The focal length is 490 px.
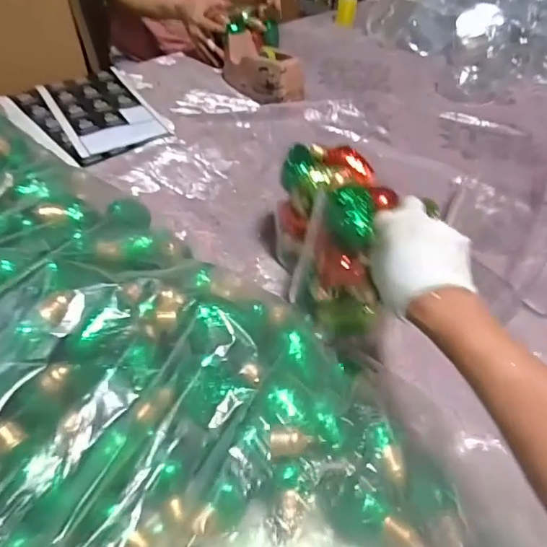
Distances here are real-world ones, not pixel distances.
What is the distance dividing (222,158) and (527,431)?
0.72 metres

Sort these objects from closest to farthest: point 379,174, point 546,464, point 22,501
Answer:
point 546,464 < point 22,501 < point 379,174

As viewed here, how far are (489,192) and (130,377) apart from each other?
0.64 m

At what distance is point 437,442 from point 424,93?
85.1 centimetres

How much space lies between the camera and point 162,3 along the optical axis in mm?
1190

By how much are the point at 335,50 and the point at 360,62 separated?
0.10 meters

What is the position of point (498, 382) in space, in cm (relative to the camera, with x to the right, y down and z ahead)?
(15.4, 7.4, 33.8)

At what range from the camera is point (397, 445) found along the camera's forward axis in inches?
17.91

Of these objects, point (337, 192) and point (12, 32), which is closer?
point (337, 192)

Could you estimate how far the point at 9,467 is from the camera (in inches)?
14.48

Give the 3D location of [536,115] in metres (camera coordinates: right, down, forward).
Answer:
(0.565, -0.339, 1.059)

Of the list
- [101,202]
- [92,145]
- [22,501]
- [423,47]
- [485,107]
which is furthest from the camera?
[423,47]

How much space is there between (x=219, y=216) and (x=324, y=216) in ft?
0.92

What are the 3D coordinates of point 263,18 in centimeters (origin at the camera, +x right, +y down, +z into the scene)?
(-2.4, -59.3, 114.6)

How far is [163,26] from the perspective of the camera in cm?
136.4

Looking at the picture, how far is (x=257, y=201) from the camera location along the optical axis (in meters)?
0.80

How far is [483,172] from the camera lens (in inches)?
34.74

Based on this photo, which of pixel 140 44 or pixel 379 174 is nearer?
pixel 379 174

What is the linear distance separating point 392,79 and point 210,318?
2.929 ft

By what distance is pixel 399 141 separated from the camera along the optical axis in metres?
0.92

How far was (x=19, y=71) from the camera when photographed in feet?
4.36

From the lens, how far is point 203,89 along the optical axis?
1101 mm

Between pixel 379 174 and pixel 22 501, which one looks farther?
pixel 379 174
